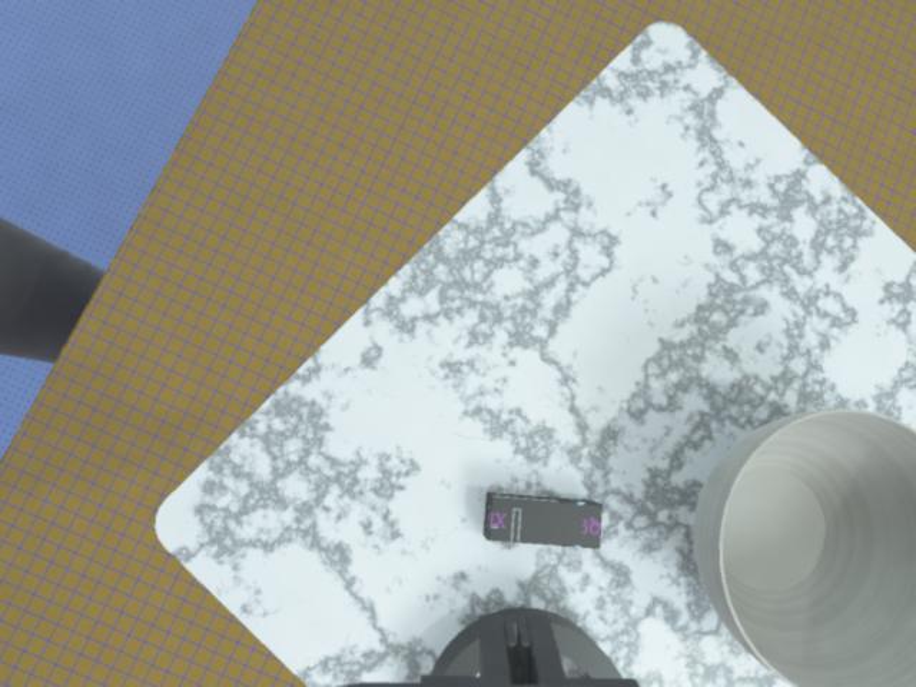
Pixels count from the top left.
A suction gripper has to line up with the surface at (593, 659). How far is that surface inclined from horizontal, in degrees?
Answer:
around 0°
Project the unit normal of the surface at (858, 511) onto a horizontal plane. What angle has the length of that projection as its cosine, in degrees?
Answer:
around 39°
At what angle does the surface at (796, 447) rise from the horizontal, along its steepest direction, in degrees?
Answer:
around 51°
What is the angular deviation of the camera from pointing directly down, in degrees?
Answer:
around 9°
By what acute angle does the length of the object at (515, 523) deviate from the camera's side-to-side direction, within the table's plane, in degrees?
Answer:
around 5°
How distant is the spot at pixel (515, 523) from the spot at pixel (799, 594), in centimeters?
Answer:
around 16.2 centimeters
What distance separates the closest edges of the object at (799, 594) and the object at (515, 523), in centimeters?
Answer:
around 4.4 centimeters
